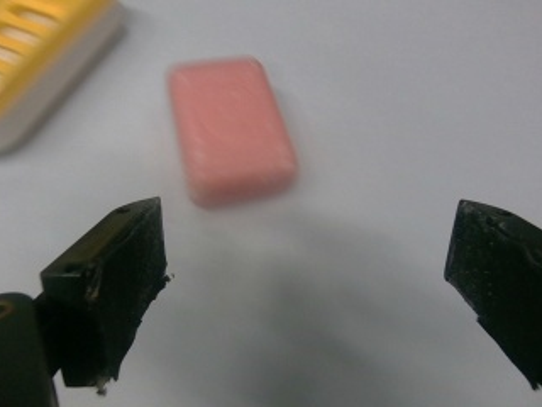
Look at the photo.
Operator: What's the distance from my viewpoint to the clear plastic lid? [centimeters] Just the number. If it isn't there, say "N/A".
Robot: N/A
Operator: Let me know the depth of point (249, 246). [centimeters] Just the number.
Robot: 17.8
